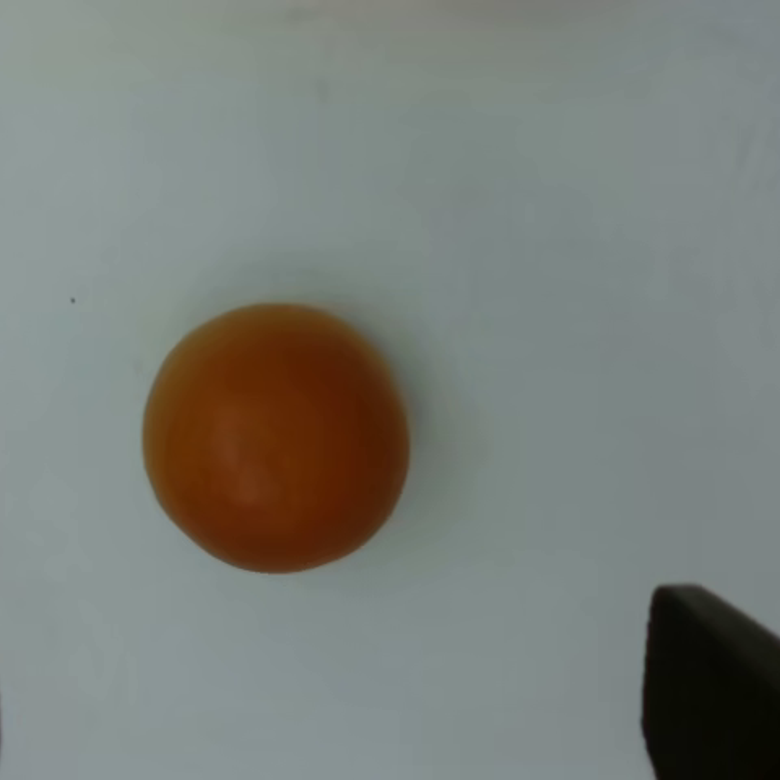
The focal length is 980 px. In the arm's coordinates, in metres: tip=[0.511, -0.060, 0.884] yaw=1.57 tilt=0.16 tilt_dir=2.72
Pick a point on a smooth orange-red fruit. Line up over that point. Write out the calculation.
Smooth orange-red fruit: at (277, 436)
Spot straight below the gripper: (273, 417)
Gap right in the picture: about 0.001 m
Gap up in the picture: about -0.005 m
Picture right, in the arm's axes = (cos(yaw), sin(yaw)) = (cos(1.57), sin(1.57)) = (0.001, 1.000)
Picture up, in the arm's axes = (-sin(yaw), cos(yaw)) = (-1.000, 0.001)
Move = gap right * picture right + gap up * picture up = 0.001 * (0.001, 1.000) + (-0.005) * (-1.000, 0.001) = (0.005, 0.001) m
Target = tip + move = (0.511, -0.060) + (0.005, 0.001) = (0.516, -0.059) m
Distance to move = sqrt(0.005^2 + 0.001^2) = 0.005 m
Already lined up (within 0.02 m)? 0.005 < 0.02, so yes
